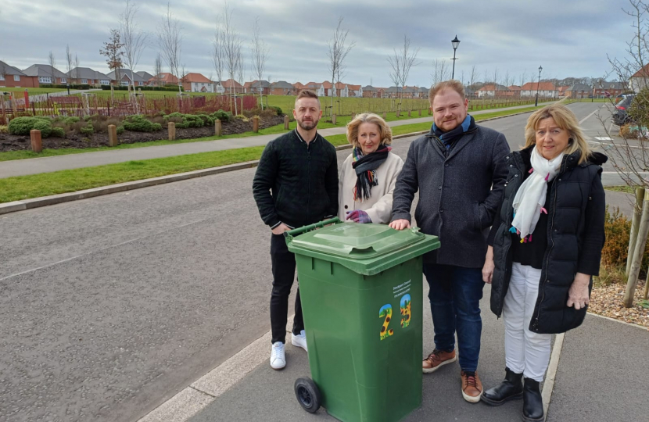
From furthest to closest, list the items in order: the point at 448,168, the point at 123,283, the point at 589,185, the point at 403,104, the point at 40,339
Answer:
the point at 403,104
the point at 123,283
the point at 40,339
the point at 448,168
the point at 589,185

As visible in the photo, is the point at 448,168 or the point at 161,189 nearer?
the point at 448,168

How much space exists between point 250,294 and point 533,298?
2810 mm

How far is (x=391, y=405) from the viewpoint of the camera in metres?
2.47

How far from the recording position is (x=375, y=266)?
6.99 feet

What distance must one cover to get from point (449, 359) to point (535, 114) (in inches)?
68.4

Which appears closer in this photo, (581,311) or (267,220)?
(581,311)

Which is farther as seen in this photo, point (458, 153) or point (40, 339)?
point (40, 339)

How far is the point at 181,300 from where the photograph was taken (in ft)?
14.3

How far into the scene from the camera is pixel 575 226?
2.28 meters

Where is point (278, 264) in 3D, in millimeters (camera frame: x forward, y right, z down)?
(3158, -325, 380)

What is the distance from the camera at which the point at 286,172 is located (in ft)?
10.2

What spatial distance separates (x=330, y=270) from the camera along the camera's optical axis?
2.31 meters

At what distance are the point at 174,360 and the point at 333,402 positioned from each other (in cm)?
141

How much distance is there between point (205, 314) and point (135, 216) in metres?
3.95

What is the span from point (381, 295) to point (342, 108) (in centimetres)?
3580

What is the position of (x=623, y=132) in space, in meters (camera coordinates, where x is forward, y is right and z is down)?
(4.20, 2.82, -0.74)

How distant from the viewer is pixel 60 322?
3891 mm

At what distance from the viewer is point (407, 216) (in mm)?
2736

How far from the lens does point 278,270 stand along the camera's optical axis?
317cm

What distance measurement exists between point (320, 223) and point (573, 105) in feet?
229

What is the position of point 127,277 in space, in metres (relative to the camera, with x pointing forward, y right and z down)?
(4.87, -2.16, 0.73)

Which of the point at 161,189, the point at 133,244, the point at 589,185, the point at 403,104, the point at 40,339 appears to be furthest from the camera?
the point at 403,104
